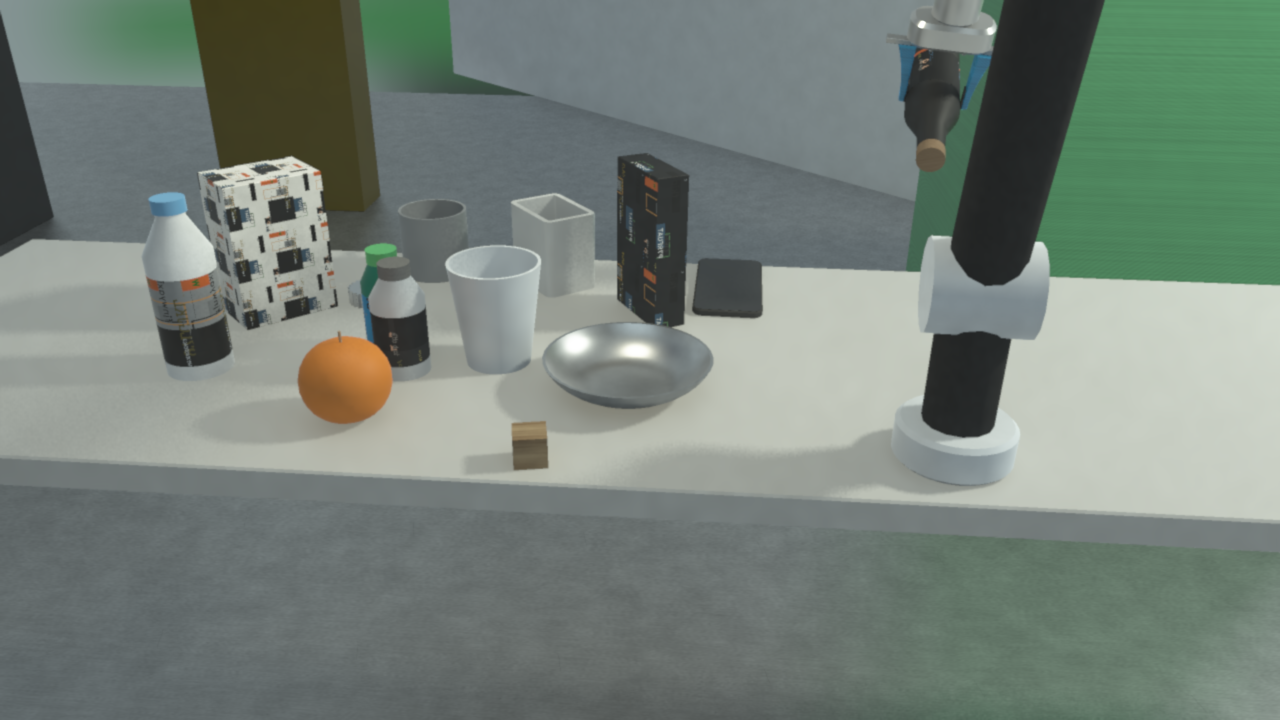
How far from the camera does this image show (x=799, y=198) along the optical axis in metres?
3.79

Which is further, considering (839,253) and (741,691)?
(839,253)

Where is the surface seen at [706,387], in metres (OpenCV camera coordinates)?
(0.063, 0.026, 0.955)

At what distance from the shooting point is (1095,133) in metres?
1.70

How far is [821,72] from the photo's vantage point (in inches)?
154.61

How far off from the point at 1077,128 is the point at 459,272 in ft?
3.96

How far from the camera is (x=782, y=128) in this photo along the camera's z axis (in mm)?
4157

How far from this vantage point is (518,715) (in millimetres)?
1496

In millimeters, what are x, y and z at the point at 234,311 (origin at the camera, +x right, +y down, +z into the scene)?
(-433, -52, 1073)

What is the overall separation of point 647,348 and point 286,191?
1.329ft

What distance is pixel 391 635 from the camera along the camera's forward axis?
1.65 metres

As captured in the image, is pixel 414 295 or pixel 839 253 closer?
pixel 414 295

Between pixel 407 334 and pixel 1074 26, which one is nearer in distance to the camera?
pixel 1074 26

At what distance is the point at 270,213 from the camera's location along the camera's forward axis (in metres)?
1.03

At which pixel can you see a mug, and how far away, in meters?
(432, 236), 1.155 meters

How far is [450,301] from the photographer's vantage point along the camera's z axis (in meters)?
1.13

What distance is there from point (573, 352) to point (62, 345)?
52.4cm

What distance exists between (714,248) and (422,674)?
2.02m
